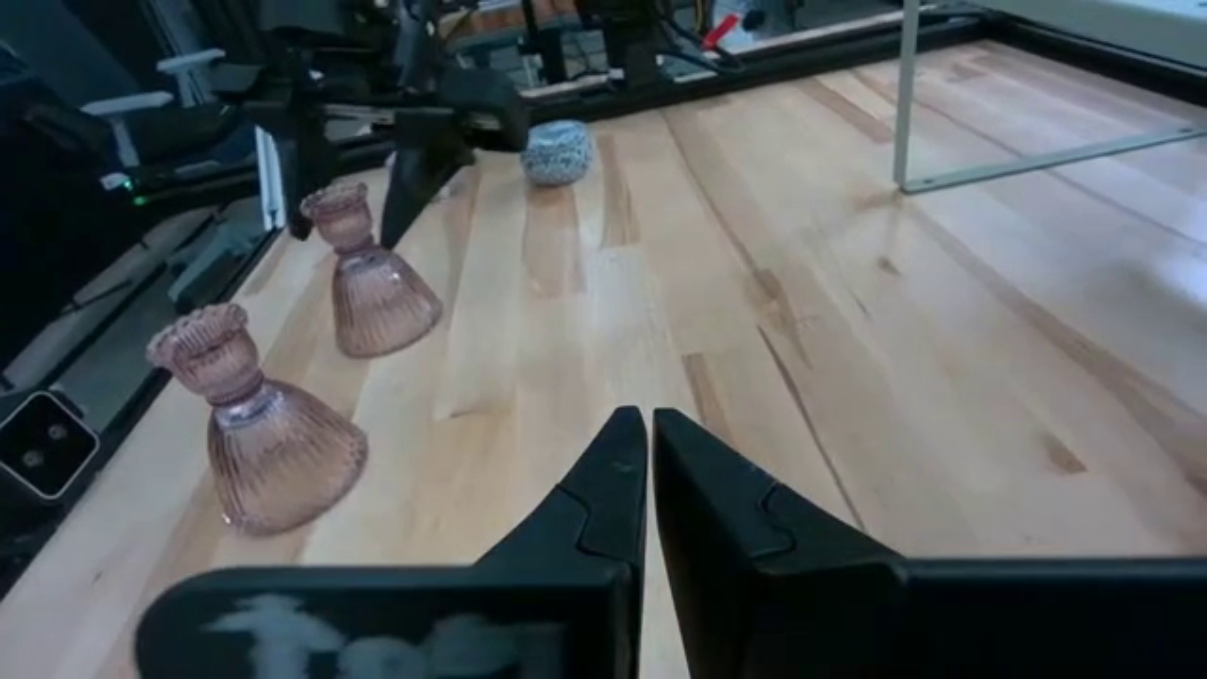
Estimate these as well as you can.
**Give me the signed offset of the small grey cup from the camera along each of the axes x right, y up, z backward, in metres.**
-0.037, 0.147, -0.508

